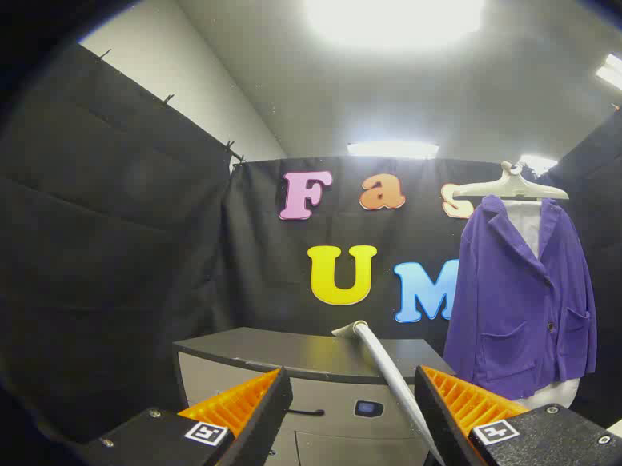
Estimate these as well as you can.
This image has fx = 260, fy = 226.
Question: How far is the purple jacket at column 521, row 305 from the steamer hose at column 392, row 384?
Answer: about 395 millimetres

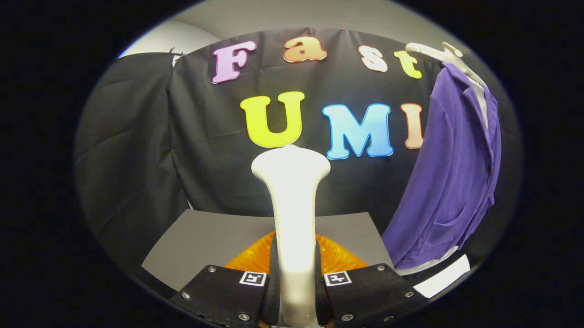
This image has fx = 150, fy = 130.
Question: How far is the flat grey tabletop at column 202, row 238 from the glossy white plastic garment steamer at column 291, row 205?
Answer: about 316 millimetres

